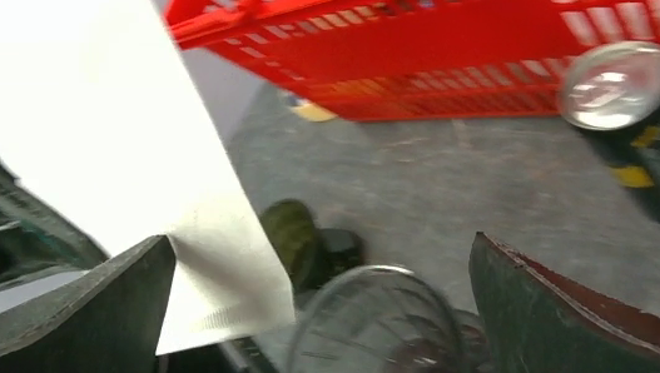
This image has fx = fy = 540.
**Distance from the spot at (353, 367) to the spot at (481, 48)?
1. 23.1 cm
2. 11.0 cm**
1. 23.1 cm

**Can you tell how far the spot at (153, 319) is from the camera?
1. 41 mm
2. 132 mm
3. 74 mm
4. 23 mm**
2. 132 mm

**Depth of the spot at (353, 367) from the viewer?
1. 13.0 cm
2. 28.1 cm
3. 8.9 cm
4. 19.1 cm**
2. 28.1 cm

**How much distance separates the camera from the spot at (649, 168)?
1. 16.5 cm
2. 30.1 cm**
2. 30.1 cm

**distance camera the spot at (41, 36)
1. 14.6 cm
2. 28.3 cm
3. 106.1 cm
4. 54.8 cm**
1. 14.6 cm

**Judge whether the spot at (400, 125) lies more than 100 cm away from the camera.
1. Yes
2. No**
2. No

